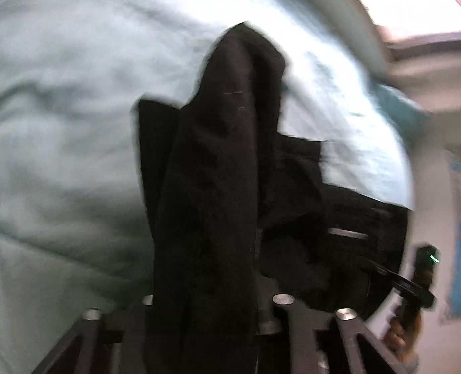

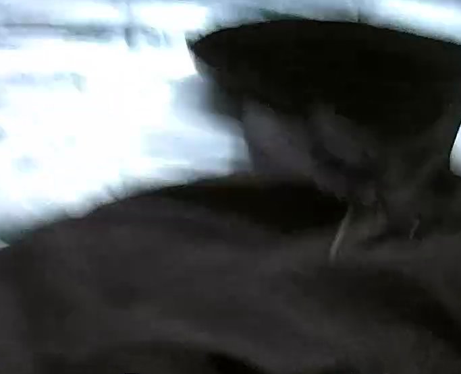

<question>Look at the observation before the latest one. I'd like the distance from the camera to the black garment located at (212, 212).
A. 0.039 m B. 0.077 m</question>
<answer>B</answer>
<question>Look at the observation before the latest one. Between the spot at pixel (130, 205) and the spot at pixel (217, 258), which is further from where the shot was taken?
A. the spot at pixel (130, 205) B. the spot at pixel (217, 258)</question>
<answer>A</answer>
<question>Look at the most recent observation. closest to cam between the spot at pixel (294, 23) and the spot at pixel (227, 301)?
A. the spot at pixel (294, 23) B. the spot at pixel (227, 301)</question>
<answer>B</answer>
